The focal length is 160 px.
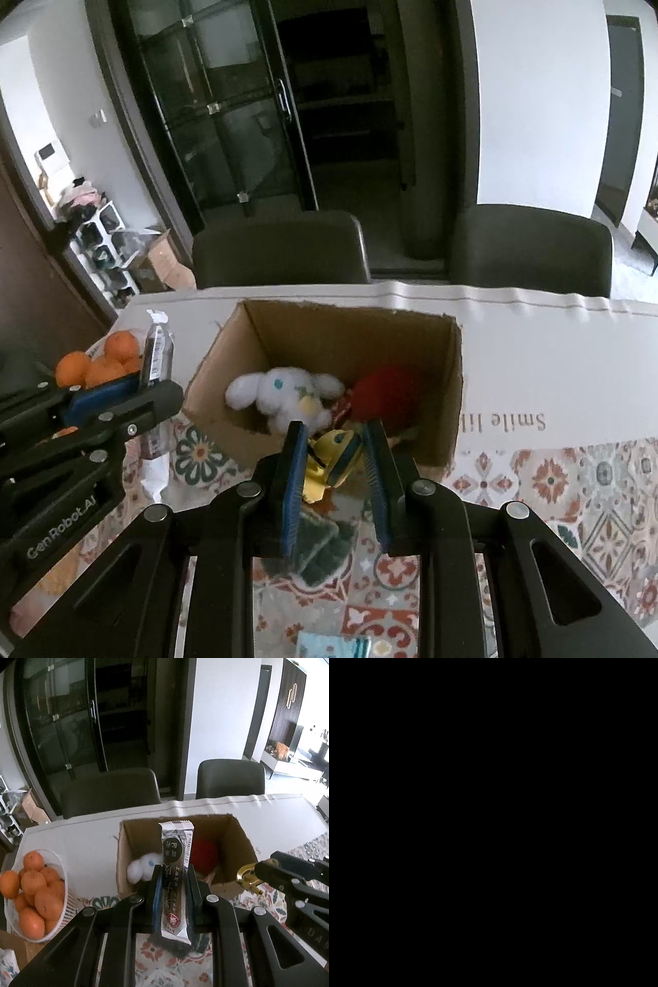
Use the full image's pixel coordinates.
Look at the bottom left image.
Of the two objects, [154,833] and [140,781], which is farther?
[140,781]

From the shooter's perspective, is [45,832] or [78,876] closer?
[78,876]

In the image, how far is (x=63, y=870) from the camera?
11.73 inches

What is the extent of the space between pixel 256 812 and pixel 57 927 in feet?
2.361

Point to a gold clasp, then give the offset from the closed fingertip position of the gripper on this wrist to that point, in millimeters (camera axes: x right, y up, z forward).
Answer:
(247,878), offset (82, -19, 14)

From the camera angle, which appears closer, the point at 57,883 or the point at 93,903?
the point at 57,883

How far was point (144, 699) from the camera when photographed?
3.371 feet

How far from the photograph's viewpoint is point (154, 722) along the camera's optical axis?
1.222 meters

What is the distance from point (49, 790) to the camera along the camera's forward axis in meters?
1.320

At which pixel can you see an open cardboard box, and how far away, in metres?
(241, 839), 0.285 metres

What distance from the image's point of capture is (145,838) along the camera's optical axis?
33.6 centimetres

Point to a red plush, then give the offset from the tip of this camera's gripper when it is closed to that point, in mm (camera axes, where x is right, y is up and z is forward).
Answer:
(204, 853), offset (83, -28, 210)

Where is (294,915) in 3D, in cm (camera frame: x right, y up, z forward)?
(7.7, -5.5, 5.5)

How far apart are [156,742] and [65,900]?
1.482 metres

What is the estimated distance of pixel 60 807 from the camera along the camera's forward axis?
150.7cm

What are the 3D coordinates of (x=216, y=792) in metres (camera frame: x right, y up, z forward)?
(0.214, 0.127, 0.610)

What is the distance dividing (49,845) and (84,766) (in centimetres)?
109.0

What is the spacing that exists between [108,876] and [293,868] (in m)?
0.392

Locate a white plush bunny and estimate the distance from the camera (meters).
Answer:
(141,867), 0.299 meters

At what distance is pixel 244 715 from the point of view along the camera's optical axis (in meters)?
1.030

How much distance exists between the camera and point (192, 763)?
4.521ft
